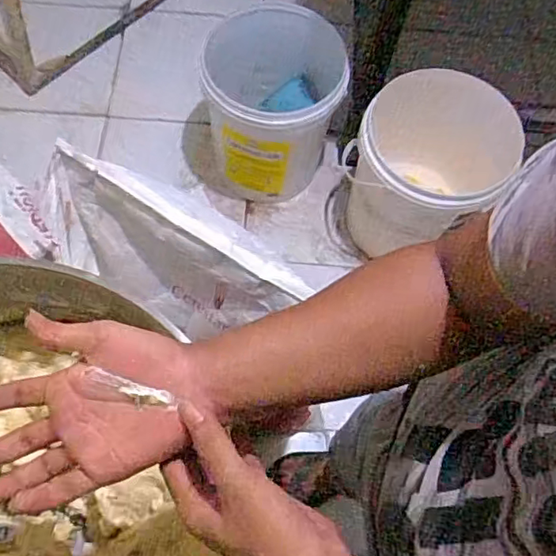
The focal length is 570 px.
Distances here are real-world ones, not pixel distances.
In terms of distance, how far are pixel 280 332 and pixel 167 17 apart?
1.90 m

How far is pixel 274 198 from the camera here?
1594 millimetres

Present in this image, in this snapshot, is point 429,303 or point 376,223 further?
point 376,223

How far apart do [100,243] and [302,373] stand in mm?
515

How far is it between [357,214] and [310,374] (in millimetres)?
1124

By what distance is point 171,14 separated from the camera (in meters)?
1.98

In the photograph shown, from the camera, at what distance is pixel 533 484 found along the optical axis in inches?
10.52

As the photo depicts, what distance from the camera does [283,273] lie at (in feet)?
2.19

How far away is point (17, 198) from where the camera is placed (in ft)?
4.02

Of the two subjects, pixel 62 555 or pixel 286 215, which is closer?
pixel 62 555

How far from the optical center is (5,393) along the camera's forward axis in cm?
36.8

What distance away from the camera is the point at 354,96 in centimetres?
129.0

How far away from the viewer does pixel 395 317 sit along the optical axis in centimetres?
36.2

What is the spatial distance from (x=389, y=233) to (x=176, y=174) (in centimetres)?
63.0

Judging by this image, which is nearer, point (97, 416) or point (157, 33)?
point (97, 416)

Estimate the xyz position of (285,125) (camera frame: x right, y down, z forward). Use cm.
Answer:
(1.6, -32.3, 122.1)

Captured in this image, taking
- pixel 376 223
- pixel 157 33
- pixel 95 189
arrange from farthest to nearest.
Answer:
1. pixel 157 33
2. pixel 376 223
3. pixel 95 189

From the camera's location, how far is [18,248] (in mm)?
1220

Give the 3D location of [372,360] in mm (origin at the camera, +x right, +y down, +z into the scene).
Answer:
(59, 51, 358)

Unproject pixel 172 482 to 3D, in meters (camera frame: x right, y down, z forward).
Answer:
(-0.067, 0.130, 0.359)

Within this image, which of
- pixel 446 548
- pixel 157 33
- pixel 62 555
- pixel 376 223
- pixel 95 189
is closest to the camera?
pixel 446 548

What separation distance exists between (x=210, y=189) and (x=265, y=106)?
0.850 feet

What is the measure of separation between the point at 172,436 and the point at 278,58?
3.994 feet
